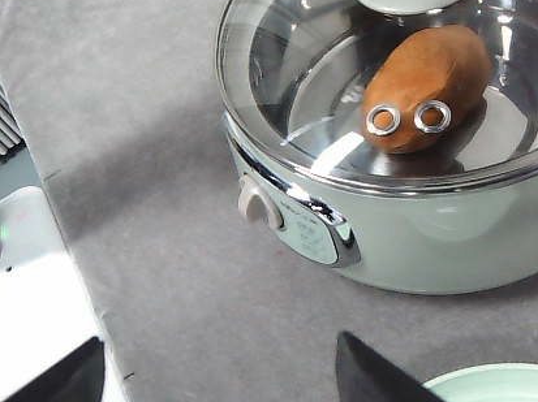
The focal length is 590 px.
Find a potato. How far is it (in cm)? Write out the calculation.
Pixel: (439, 64)
Edge pixels: (369, 141), (479, 38)
Apparent span = sqrt((479 - 369)^2 + (141 - 38)^2) = 151 px
Physical span: about 8.9 cm
Distance = focal length * physical span / apparent span = 590 * 8.9 / 151 = 34.8 cm
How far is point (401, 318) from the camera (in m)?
0.385
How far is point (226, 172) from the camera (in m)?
0.493
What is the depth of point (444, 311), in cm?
37.9
